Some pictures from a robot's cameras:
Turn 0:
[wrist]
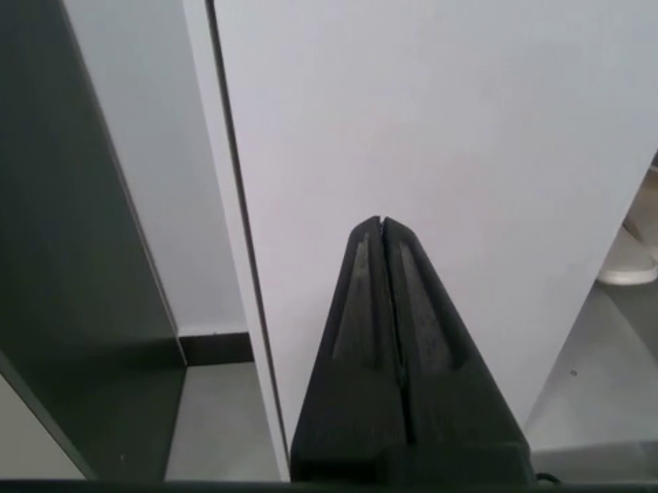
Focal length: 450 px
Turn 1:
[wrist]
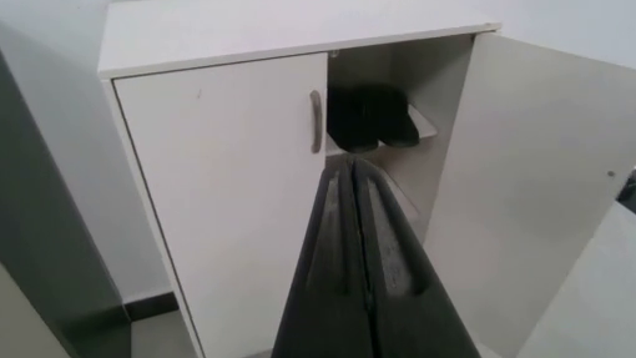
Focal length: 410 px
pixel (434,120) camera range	62.0 centimetres
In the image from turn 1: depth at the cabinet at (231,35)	44.1 centimetres
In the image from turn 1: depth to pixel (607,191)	45.3 centimetres
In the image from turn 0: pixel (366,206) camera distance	23.5 centimetres
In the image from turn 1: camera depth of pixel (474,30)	47.7 centimetres
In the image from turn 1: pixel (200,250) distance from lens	53.5 centimetres
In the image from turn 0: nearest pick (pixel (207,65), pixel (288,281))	pixel (207,65)
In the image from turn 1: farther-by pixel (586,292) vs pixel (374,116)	39.2 centimetres
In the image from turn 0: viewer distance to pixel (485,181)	23.0 centimetres
